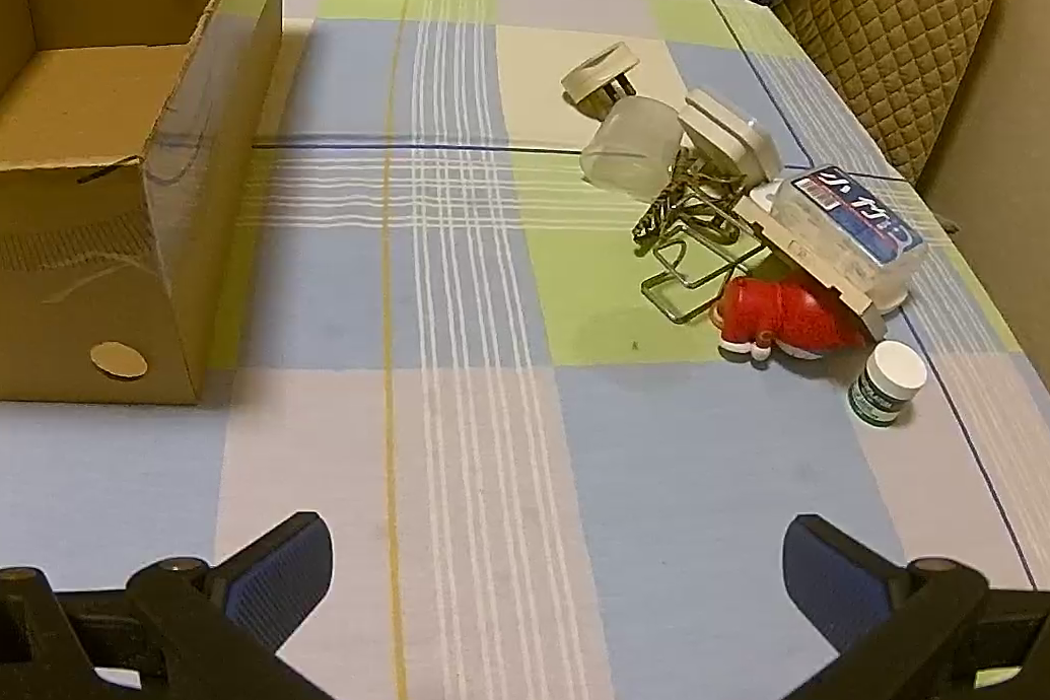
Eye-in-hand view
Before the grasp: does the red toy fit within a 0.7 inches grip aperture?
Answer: No.
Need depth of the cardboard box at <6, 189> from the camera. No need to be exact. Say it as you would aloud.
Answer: Eight inches.
